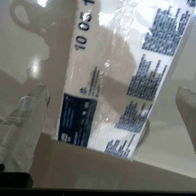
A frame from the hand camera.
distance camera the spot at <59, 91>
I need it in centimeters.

24.2 cm from the camera.

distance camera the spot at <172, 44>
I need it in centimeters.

17.6 cm from the camera.

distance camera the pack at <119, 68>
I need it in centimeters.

18.7 cm from the camera.

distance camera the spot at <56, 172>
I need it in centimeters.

22.4 cm from the camera.

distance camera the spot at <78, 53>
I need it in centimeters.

18.5 cm from the camera.

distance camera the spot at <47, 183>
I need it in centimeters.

21.0 cm from the camera.

